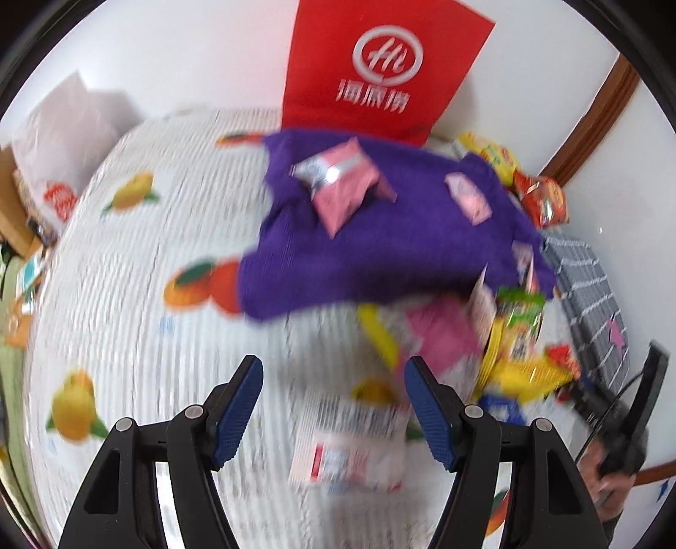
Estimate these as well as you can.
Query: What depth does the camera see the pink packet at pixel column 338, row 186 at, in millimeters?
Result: 221 millimeters
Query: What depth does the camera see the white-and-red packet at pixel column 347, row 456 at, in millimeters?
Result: 141 millimeters
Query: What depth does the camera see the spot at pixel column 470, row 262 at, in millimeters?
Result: 263 millimeters
